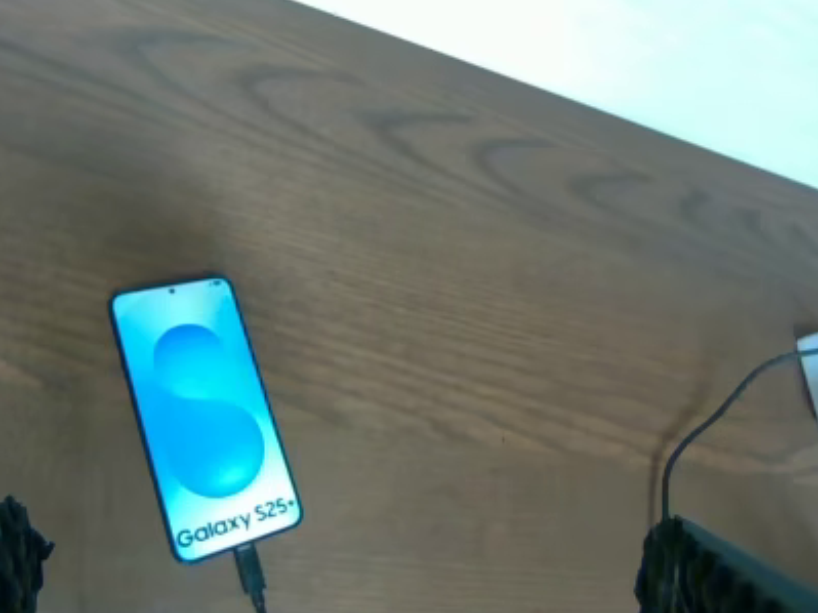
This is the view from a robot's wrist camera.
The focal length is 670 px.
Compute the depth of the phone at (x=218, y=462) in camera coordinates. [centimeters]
The camera is 37 cm from the phone at (x=218, y=462).
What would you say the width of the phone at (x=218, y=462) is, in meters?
About 0.07 m across.
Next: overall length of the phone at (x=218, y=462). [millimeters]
Somewhere around 154 mm.
